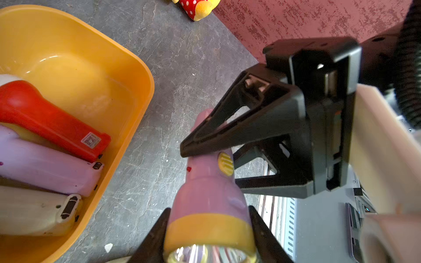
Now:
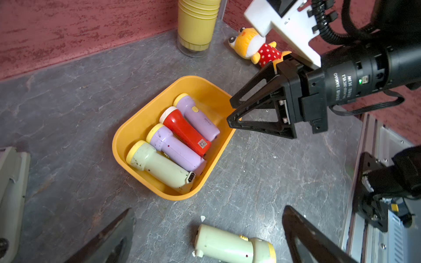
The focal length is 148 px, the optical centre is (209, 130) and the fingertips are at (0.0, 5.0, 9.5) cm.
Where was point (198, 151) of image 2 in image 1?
[85, 154]
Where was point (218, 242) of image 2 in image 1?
out of view
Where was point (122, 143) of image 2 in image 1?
out of view
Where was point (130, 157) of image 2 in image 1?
out of view
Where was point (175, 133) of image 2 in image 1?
[25, 129]
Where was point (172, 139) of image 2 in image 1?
[16, 145]
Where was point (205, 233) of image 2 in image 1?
out of view
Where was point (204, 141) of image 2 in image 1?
[94, 135]
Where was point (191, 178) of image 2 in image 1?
[68, 209]
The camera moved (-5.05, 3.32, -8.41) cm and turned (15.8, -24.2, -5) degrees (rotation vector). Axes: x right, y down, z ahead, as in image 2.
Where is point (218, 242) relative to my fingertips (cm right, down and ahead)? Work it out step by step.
Match in image 1: out of view, so can't triangulate
Depth by eye ~ 22.3 cm
Right of the camera ~ 1.4 cm
Down from the camera ~ 15.8 cm
From the fingertips = (right, down, depth) - fingertips = (1.4, 15.8, 22.3) - (0.0, 5.0, 9.5) = (1.4, 10.8, 12.8) cm
If I closed now, would that point be between the fingertips? no
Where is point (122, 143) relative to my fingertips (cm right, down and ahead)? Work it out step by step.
Match in image 1: out of view, so can't triangulate
Depth by eye ~ 24.8 cm
Right of the camera ~ -14.6 cm
Down from the camera ~ 2.0 cm
From the fingertips = (right, down, depth) - fingertips = (-14.6, 2.0, 24.8) - (0.0, 5.0, 9.5) = (-14.6, -3.0, 15.3) cm
If I closed now, would that point be between the fingertips? no
